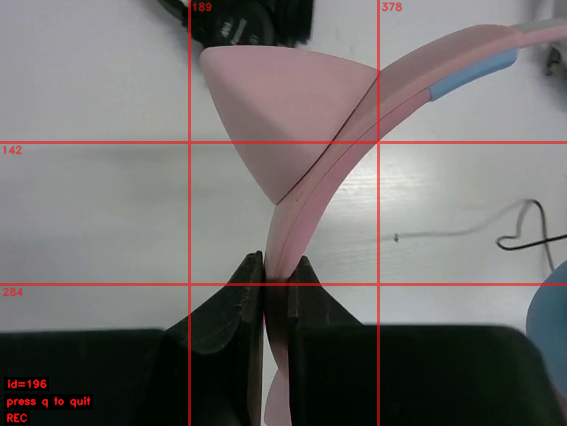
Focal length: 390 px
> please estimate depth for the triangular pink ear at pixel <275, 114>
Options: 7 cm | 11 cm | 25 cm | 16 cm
11 cm
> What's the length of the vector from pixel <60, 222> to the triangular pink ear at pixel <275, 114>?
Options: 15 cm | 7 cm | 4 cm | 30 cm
30 cm
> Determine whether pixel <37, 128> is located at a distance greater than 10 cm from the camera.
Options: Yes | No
Yes
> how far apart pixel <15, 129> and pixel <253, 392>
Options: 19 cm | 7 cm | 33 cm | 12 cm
33 cm
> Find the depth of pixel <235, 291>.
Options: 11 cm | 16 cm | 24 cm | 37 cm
11 cm
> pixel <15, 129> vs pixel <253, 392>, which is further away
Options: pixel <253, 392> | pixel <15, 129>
pixel <15, 129>
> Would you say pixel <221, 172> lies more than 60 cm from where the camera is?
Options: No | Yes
No
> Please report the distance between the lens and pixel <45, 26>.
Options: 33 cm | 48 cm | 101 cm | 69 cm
33 cm
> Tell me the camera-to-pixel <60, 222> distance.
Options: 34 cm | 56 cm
34 cm
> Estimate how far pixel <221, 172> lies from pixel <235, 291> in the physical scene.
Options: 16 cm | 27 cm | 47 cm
27 cm
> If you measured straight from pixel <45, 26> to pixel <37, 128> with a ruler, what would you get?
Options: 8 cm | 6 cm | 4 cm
8 cm
